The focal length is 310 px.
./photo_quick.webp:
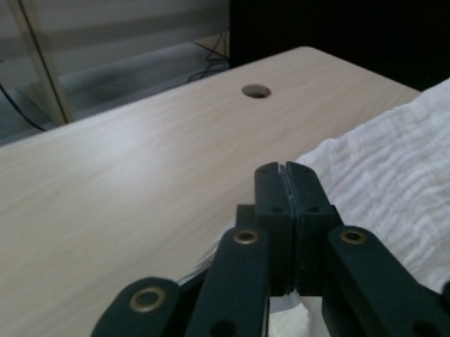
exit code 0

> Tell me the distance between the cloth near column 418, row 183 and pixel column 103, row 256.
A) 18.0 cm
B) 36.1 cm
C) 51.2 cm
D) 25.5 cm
D
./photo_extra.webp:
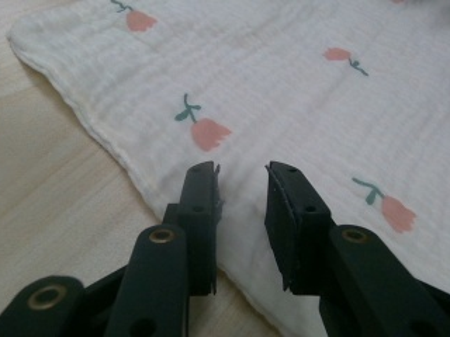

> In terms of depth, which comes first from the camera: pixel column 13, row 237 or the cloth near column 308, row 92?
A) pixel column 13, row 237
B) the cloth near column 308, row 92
A
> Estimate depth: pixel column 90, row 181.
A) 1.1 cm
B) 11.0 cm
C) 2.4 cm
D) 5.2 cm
B
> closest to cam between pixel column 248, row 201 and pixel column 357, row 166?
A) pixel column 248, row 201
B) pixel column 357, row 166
A
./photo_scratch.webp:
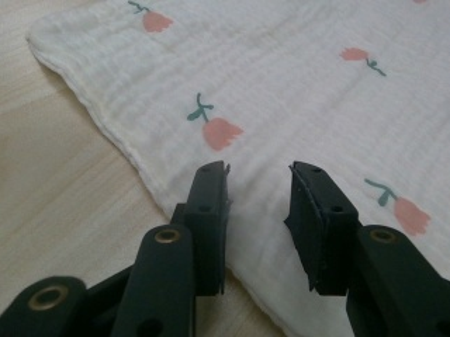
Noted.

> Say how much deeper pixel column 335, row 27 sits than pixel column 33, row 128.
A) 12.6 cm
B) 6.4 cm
B
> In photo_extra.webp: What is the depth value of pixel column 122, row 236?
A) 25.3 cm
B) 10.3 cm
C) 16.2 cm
B
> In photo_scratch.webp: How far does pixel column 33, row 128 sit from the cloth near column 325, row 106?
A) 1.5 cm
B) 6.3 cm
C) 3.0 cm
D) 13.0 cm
D
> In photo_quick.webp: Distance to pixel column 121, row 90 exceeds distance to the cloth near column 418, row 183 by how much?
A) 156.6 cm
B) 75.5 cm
A
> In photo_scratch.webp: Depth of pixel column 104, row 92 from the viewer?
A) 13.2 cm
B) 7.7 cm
A
